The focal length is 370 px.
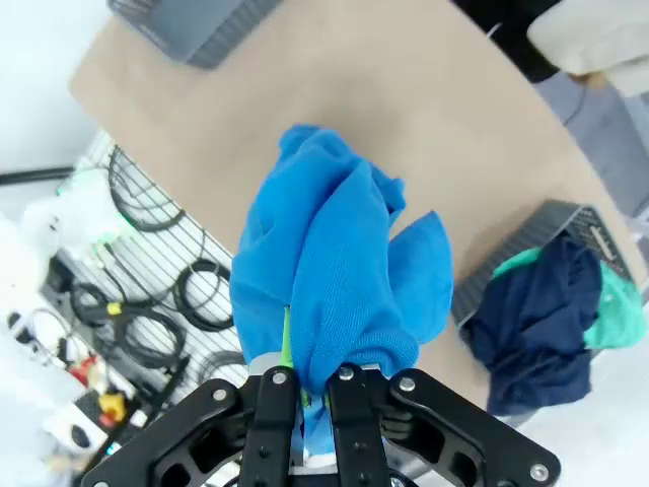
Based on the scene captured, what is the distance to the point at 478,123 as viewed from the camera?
1.831 ft

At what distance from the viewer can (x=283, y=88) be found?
0.57m

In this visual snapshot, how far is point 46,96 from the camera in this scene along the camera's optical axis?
0.82 meters

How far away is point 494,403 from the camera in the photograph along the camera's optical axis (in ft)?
1.70

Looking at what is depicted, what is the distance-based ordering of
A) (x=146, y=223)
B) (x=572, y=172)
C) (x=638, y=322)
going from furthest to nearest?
1. (x=146, y=223)
2. (x=572, y=172)
3. (x=638, y=322)

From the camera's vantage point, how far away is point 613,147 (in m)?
1.32

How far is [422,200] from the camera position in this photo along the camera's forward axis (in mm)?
604

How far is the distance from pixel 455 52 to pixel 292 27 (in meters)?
0.28

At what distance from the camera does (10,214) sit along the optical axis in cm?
113.5

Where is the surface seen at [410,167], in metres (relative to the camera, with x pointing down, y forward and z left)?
(-0.137, 0.592, -0.142)

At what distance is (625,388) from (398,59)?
5.750 feet

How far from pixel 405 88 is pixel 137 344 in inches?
35.33

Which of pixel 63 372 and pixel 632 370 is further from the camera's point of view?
pixel 632 370

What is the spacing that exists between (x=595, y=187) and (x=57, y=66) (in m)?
1.36

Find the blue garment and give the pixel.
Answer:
[335,263]

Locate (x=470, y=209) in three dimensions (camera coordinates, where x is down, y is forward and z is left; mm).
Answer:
(-71, 600, -250)

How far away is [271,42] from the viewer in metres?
0.55

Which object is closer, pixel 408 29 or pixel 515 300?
pixel 515 300
